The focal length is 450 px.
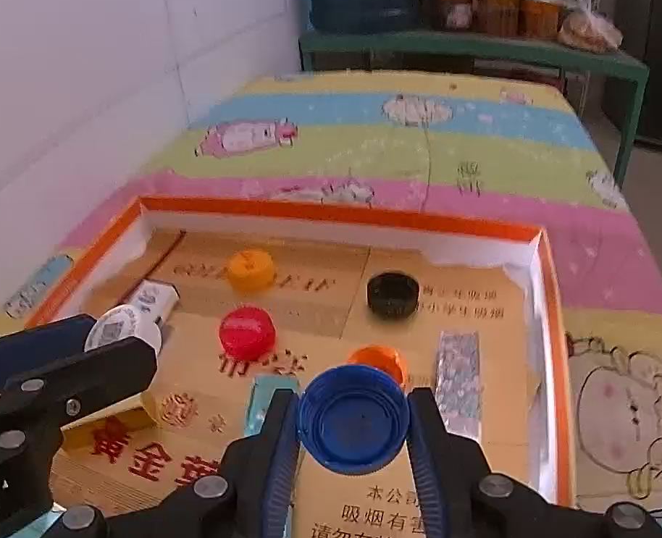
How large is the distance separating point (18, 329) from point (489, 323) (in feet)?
1.061

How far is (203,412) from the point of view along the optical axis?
0.210 metres

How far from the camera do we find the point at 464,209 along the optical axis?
0.337 m

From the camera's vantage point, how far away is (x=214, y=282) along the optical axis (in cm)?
28.7

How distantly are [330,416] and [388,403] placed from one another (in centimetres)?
1.7

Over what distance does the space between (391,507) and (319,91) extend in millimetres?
557

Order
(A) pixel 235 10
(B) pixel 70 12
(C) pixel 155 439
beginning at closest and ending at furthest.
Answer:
(C) pixel 155 439, (B) pixel 70 12, (A) pixel 235 10

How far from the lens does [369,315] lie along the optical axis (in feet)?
0.827

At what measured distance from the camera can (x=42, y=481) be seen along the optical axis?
7.3cm

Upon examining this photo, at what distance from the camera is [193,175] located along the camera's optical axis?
42.1 centimetres

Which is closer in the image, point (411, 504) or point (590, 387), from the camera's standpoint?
point (411, 504)

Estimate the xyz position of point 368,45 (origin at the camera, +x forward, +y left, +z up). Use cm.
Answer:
(89.9, -7.7, 49.7)

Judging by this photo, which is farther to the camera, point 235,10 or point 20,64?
point 235,10

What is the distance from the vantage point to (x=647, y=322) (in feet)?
0.752

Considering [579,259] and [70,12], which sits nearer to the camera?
[579,259]

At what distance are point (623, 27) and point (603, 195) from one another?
185.9 centimetres

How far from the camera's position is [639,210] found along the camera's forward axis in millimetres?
1228

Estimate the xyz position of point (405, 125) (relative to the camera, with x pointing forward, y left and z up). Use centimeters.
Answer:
(47.4, -8.2, 16.1)

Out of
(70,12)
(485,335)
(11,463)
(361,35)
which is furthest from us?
(361,35)

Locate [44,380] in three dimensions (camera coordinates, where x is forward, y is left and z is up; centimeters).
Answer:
(10.2, 8.0, -3.0)

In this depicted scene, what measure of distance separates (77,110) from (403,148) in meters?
0.327

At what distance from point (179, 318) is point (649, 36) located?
79.29 inches

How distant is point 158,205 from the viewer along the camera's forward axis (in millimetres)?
329
